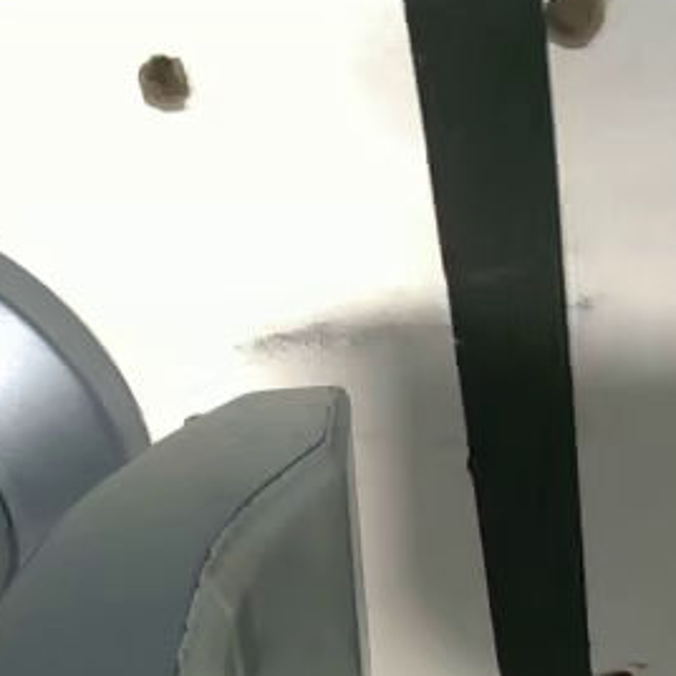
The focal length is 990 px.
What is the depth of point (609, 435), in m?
0.179
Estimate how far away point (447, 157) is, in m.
0.156
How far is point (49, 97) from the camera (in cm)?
16.3
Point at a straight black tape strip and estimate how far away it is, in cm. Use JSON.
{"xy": [477, 31], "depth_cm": 14.4}
